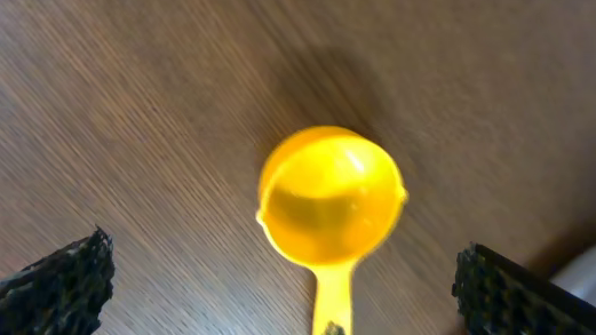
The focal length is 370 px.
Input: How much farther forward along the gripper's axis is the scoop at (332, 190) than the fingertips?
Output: Approximately 8.9 cm.
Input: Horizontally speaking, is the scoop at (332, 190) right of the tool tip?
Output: yes
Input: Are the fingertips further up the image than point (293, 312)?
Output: Yes.
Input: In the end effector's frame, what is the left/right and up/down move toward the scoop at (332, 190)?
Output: Right: 2.2 cm, down: 4.1 cm.
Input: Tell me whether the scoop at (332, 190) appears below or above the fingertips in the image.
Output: Above.
